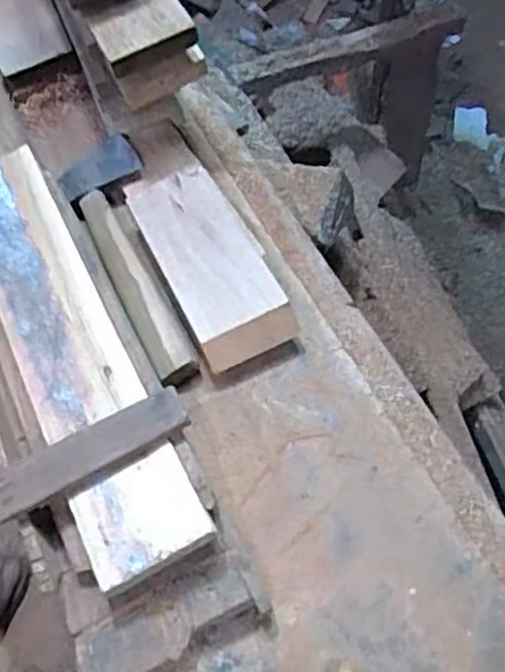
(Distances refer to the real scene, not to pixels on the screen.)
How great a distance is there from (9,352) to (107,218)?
0.812 ft

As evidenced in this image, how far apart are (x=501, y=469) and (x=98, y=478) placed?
93.7 centimetres

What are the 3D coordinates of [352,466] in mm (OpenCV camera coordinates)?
(99, 130, 690)

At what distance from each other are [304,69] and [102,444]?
0.929 metres

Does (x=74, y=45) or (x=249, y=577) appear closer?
(x=249, y=577)

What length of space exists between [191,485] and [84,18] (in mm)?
574

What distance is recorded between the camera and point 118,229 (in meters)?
0.853

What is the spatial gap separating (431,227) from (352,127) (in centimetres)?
44.8

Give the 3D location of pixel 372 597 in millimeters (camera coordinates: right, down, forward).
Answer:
(107, 236, 626)

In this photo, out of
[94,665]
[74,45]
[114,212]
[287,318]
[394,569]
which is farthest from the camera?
[74,45]

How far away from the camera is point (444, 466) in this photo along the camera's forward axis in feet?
2.292

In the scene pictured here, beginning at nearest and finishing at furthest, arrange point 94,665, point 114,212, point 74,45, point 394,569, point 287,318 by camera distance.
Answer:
point 94,665, point 394,569, point 287,318, point 114,212, point 74,45

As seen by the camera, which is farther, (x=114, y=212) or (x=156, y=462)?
(x=114, y=212)

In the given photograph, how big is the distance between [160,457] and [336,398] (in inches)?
8.34

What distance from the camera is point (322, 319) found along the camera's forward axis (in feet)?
2.597

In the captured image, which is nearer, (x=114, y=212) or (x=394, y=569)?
(x=394, y=569)

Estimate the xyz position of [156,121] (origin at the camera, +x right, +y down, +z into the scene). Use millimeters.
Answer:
(-135, -299, 949)

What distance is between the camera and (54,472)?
605 millimetres

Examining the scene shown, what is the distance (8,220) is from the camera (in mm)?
793

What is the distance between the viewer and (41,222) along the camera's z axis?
2.565 feet

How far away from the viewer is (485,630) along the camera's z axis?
0.606 meters

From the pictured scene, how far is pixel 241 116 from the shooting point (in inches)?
47.13

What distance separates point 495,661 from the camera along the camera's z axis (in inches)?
23.41
